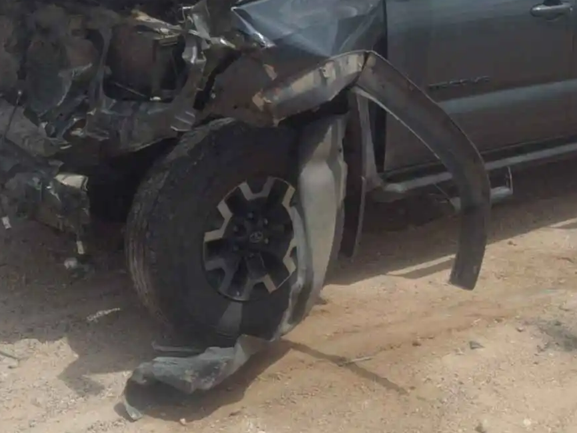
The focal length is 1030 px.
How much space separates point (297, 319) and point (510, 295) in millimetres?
1273

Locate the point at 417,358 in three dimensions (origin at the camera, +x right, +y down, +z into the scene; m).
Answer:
(0.51, 0.56, 4.13)

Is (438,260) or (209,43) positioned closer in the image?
(209,43)

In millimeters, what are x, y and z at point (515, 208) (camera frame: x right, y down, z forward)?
(1308, -44, 5886)

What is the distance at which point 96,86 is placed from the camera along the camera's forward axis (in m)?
3.98

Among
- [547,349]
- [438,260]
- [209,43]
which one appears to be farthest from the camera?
[438,260]

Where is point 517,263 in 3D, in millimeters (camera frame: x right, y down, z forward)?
(1145, 234, 5129)

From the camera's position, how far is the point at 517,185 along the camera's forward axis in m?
6.21

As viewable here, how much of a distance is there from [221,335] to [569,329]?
1.50 meters

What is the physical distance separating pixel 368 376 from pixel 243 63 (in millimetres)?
1301

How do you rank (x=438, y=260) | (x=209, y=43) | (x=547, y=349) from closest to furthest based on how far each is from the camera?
(x=209, y=43)
(x=547, y=349)
(x=438, y=260)

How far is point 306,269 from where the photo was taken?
3825 millimetres

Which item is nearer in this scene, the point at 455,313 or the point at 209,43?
the point at 209,43

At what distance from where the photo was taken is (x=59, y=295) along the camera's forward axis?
15.4 feet

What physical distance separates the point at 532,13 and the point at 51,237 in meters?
2.60

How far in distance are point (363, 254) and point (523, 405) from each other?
1569mm

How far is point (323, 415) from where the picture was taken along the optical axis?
3753 millimetres

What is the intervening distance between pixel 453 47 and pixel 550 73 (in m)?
0.71

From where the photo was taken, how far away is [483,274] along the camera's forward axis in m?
5.00

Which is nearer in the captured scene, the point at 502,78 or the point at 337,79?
the point at 337,79

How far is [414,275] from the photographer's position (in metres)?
4.94

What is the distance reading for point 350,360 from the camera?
412 cm

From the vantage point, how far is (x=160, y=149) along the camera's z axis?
4.19 meters
